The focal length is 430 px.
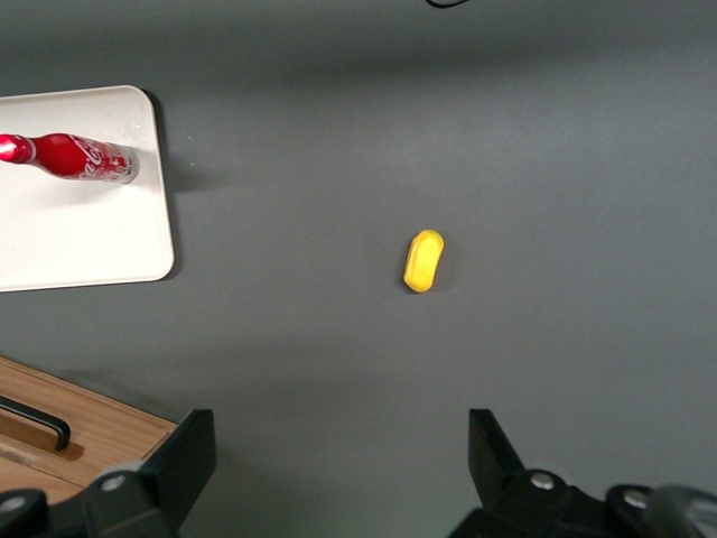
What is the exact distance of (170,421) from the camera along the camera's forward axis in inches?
25.49

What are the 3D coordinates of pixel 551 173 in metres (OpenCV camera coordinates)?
(0.253, -0.130, 0.579)

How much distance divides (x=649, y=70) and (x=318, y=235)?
486mm

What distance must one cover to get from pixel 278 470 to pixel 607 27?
0.769 metres

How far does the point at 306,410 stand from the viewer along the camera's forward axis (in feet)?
2.094

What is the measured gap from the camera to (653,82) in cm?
55.9

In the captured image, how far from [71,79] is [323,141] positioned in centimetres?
35.4

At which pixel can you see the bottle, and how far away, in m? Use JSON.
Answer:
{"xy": [71, 156], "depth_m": 0.477}

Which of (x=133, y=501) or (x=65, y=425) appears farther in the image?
(x=65, y=425)

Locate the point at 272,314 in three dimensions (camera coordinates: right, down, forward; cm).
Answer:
(-13.0, 6.4, 61.9)

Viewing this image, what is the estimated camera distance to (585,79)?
1.842ft

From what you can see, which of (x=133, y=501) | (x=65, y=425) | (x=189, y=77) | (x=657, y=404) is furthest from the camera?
(x=657, y=404)

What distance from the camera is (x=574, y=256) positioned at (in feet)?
1.948

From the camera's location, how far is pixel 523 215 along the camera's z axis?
58.8 cm

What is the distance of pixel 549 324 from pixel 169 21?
0.662 m

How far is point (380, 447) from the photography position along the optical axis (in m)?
0.643

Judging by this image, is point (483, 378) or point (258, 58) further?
point (483, 378)

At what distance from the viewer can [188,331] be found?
2.056 feet
